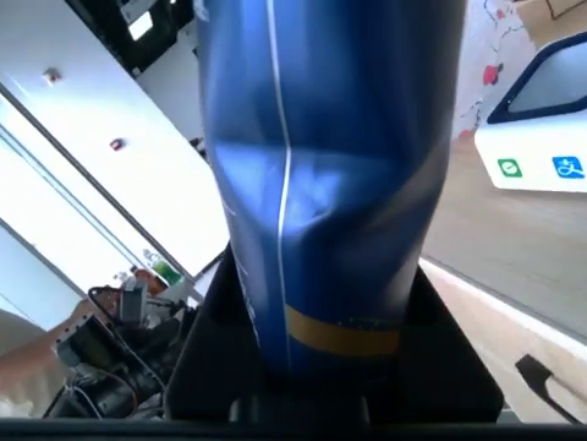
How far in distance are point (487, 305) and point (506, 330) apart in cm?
3.9

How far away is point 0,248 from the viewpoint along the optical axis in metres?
2.111

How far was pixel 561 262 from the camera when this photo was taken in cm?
25.3

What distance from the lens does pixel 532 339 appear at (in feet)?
0.898

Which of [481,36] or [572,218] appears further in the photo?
[481,36]

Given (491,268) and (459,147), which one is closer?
(491,268)

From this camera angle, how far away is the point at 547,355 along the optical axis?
0.268m

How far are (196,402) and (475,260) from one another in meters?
0.289

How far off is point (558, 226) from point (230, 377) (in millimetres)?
282

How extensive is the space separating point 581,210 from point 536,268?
0.052m

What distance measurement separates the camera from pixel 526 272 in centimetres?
26.7

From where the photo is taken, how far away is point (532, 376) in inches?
11.85

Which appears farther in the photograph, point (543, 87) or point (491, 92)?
point (491, 92)

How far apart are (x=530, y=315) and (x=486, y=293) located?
0.039m

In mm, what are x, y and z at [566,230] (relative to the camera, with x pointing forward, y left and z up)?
(268, -181, -7)

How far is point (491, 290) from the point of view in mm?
277

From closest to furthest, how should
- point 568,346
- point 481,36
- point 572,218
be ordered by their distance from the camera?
point 568,346, point 572,218, point 481,36

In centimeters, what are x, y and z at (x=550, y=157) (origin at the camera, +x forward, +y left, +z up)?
(27.4, -17.4, 4.3)

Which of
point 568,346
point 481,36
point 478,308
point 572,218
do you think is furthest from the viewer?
point 481,36

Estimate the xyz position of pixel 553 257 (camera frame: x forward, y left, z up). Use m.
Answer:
(0.261, -0.167, -0.024)

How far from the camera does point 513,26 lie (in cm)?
45.1

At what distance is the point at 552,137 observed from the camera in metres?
0.264

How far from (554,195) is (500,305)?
0.098 meters
